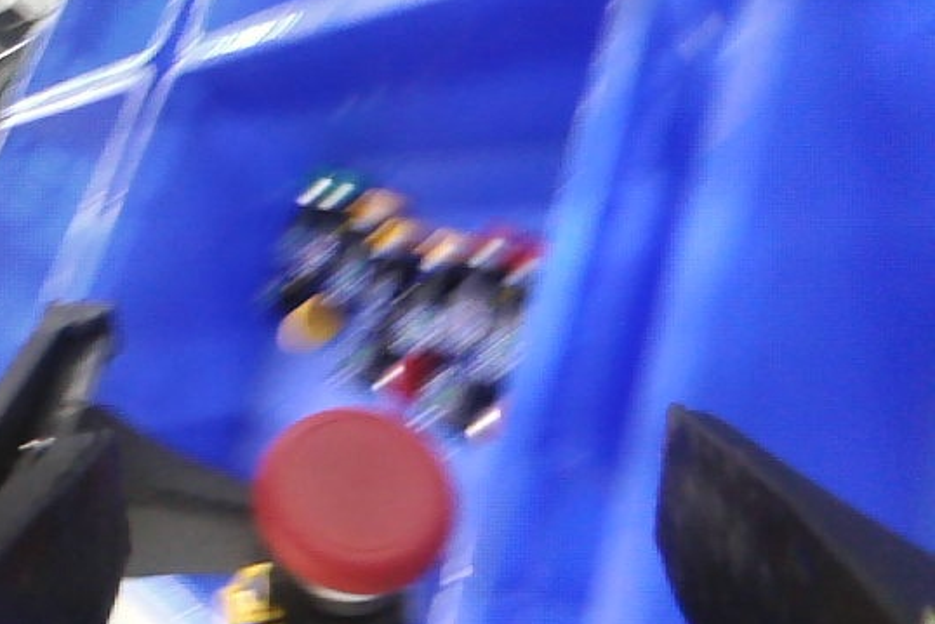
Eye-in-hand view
Query: Tell me how far into the scene the red button at (353, 496) sits, measured from the camera. No need to be exact. Say it as you would aloud.
Result: fifteen centimetres
Query: To get the red button at (353, 496) straight ahead of the gripper, up or down in its camera view?
Result: down
